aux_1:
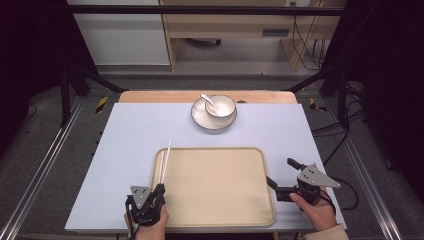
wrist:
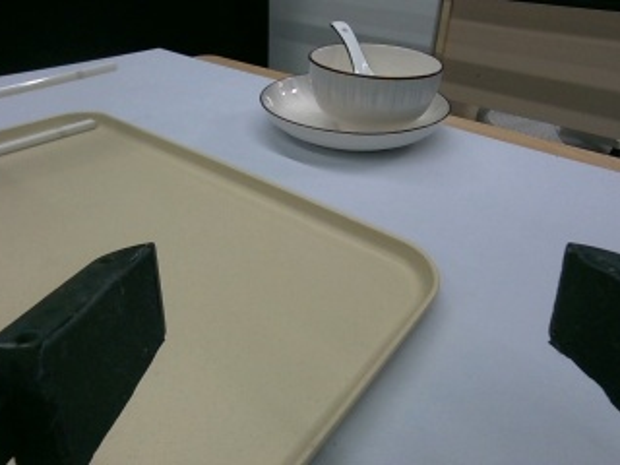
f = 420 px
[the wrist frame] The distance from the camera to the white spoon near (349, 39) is 0.39m.
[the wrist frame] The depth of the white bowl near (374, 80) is 0.32m.
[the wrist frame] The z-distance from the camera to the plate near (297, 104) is 0.42m.
